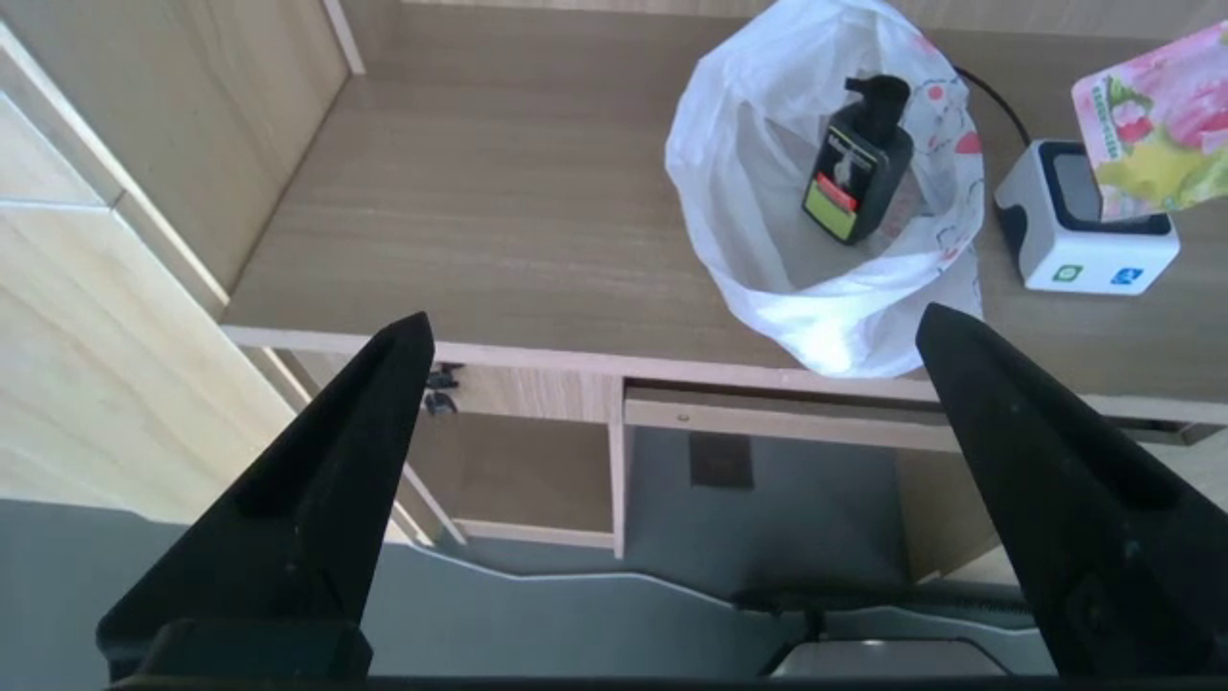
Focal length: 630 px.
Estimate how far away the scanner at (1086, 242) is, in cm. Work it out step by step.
Actual span ≈ 12.8 cm
Endpoints: (1008, 177), (1143, 290)
Span in the image = sqrt((1143 - 1008)^2 + (290 - 177)^2) = 176 px
Distance = focal length * actual span / span in the image = 630 * 12.8 / 176 = 45.8 cm
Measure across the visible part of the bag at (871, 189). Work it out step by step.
Actual span ≈ 21.4 cm
Endpoints: (676, 189), (985, 189)
Span in the image = 985 - 676 = 309 px
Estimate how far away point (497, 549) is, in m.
1.06
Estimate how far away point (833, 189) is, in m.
0.48
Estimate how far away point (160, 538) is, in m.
1.09
